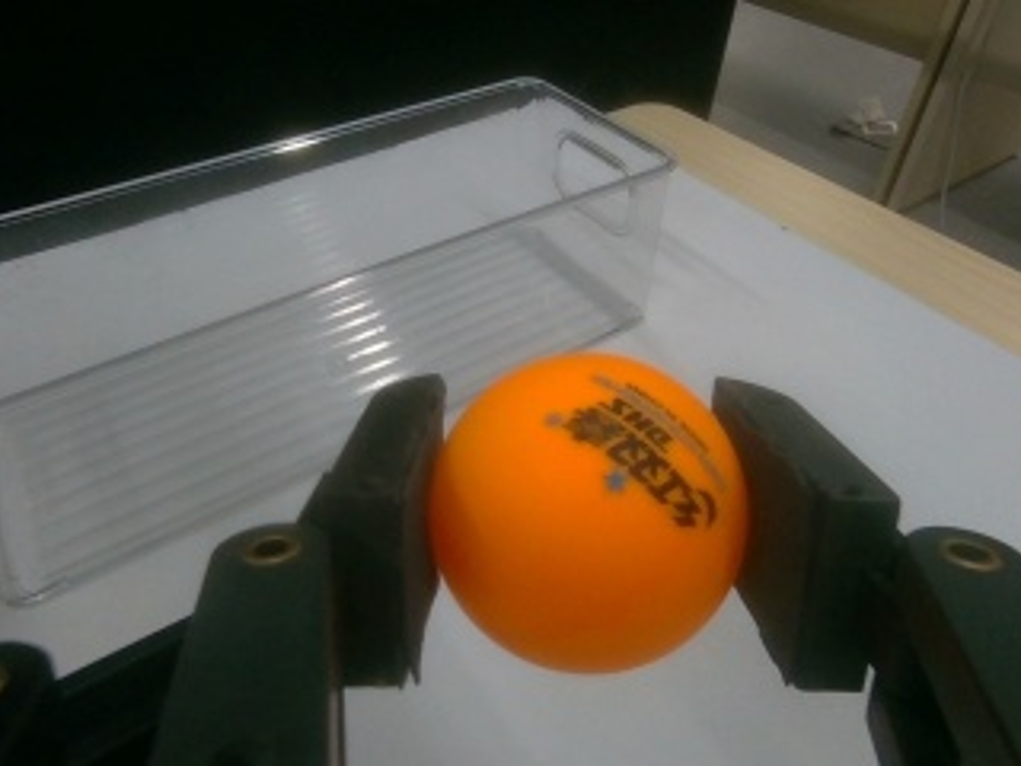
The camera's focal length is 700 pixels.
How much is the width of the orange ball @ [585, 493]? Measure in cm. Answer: approximately 3.5 centimetres
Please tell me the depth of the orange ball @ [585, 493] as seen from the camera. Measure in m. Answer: approximately 0.068 metres
